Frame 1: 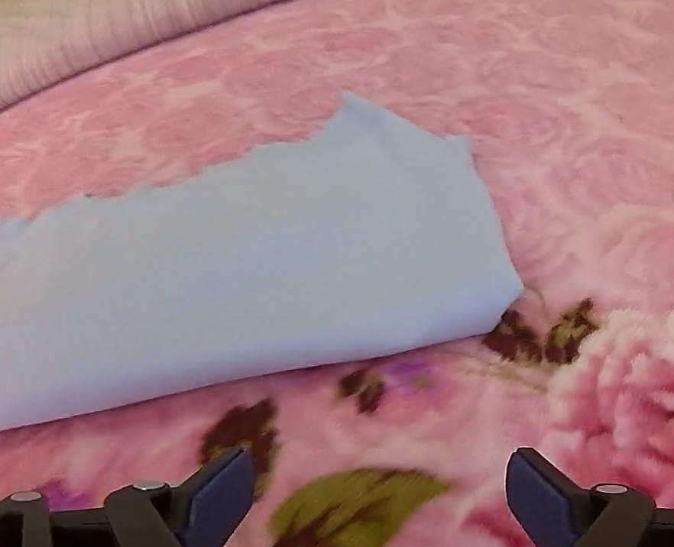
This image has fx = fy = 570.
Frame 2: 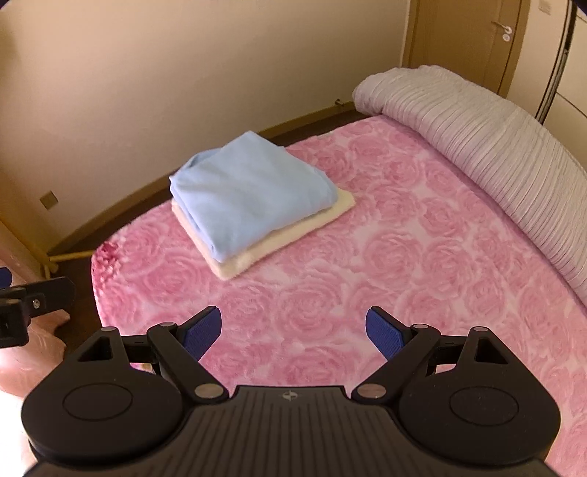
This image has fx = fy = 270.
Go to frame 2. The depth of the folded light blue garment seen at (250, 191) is 47.2 cm.
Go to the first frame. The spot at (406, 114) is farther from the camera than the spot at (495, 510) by 25.4 cm.
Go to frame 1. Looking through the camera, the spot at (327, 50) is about 59.6 cm away.
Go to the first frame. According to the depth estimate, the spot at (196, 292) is 30.4 cm from the camera.
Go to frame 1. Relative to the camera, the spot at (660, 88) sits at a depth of 42.0 cm.
